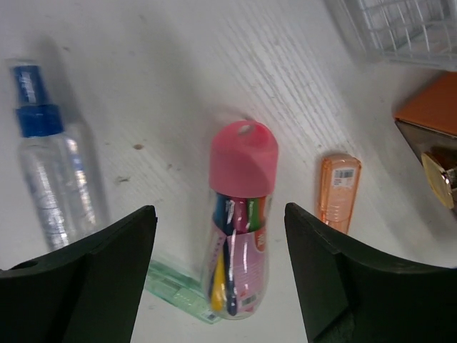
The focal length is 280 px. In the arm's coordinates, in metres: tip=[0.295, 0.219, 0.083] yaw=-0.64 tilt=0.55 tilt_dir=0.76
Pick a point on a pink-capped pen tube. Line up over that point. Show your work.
Pink-capped pen tube: at (239, 214)
Where the gripper would land: (217, 194)
Offset right in the picture: about 0.012 m
Offset up in the picture: about -0.013 m
Picture right, in the arm's axes = (cos(yaw), sin(yaw)) = (cos(-0.64), sin(-0.64)) = (0.802, -0.597)
Picture up, in the arm's axes = (-sin(yaw), cos(yaw)) = (0.597, 0.802)
Move = offset right * picture right + offset up * picture up = 0.012 * (0.802, -0.597) + (-0.013) * (0.597, 0.802) = (0.002, -0.018) m
Goal = tip + move = (0.295, 0.219) + (0.002, -0.018) = (0.297, 0.201) m
Distance to move = sqrt(0.002^2 + (-0.018)^2) = 0.018 m
Lined up before the move (within 0.02 m)? 0.018 < 0.02, so yes
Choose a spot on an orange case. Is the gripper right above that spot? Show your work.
Orange case: at (339, 191)
Where the gripper would land: (217, 194)
Offset right in the picture: about 0.088 m
Offset up in the picture: about -0.013 m
Picture right, in the arm's axes = (cos(yaw), sin(yaw)) = (cos(-0.64), sin(-0.64)) = (0.802, -0.597)
Picture up, in the arm's axes = (-sin(yaw), cos(yaw)) = (0.597, 0.802)
Move = offset right * picture right + offset up * picture up = 0.088 * (0.802, -0.597) + (-0.013) * (0.597, 0.802) = (0.063, -0.063) m
Goal = tip + move = (0.295, 0.219) + (0.063, -0.063) = (0.358, 0.156) m
Distance to move = sqrt(0.063^2 + (-0.063)^2) = 0.089 m
Lined up (within 0.02 m)? 0.089 >= 0.02, so no
